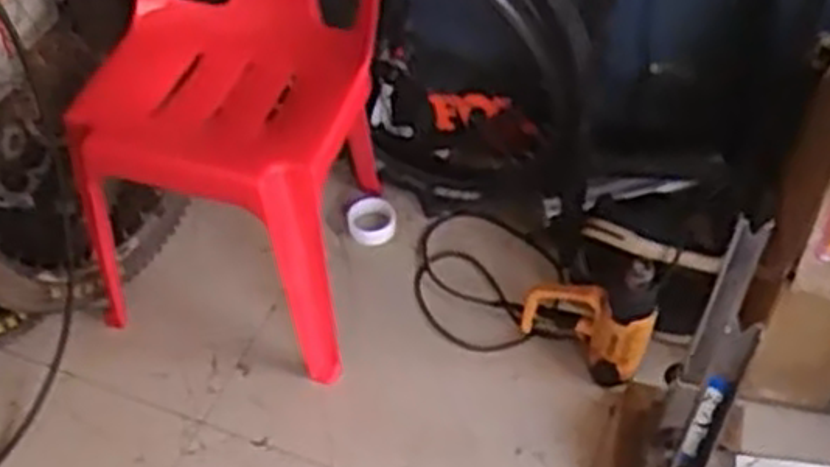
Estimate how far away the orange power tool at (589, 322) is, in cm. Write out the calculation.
Edge pixels: (518, 322), (657, 322)
Actual size parallel to the image plane ≈ 21.3 cm
Apparent size = 657 − 518 = 139 px
Focal length ≈ 1100 px
Distance from the camera = focal length × actual size ÷ apparent size = 1100 × 21.3 ÷ 139 = 168.6 cm
